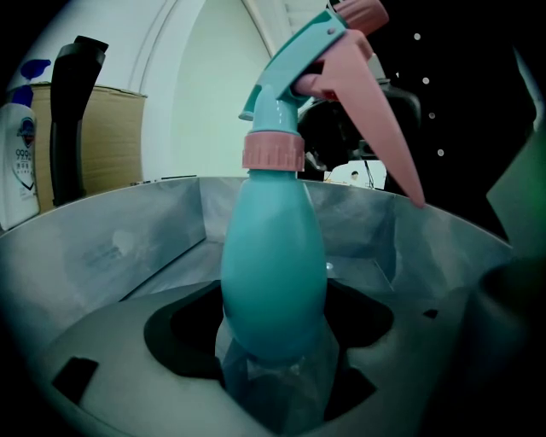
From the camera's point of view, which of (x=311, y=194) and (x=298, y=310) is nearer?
(x=298, y=310)

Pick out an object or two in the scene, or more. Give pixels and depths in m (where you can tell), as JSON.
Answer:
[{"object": "pink collar", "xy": [273, 153], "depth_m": 0.055}, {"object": "soap bottle", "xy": [21, 161]}, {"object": "trigger", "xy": [376, 119]}]

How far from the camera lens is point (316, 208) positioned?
0.666 feet

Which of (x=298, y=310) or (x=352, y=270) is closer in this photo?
(x=298, y=310)

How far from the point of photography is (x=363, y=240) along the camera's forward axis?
0.654 feet

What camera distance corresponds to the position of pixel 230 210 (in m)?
0.23

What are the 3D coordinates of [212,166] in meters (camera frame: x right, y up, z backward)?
(-0.374, 0.308, -0.720)

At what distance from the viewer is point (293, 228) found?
0.06m

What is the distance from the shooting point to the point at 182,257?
0.20 meters

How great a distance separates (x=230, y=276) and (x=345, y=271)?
0.19 m

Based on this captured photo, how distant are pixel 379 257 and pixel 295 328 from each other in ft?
0.74

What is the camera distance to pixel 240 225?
61mm

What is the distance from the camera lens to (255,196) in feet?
0.19

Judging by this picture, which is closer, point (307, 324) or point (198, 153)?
point (307, 324)

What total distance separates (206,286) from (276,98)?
4.22 inches

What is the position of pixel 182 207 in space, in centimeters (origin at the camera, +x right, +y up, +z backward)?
(-15.9, 1.6, -19.9)

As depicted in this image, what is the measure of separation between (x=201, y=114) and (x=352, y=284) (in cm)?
87.6

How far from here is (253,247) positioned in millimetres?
56
